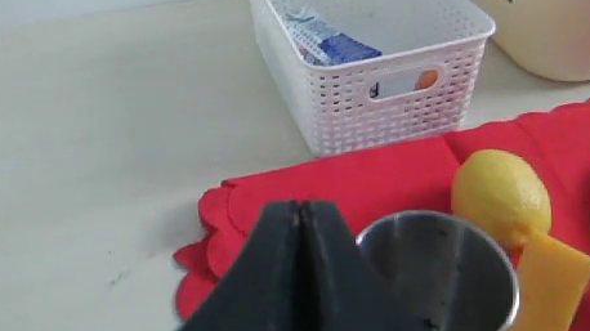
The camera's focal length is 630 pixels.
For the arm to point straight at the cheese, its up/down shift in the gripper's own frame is 5.6 inches down.
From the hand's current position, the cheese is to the right.
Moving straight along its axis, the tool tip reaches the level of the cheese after 7.1 inches.
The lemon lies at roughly 14.5 inches from the camera.
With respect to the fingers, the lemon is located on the right.
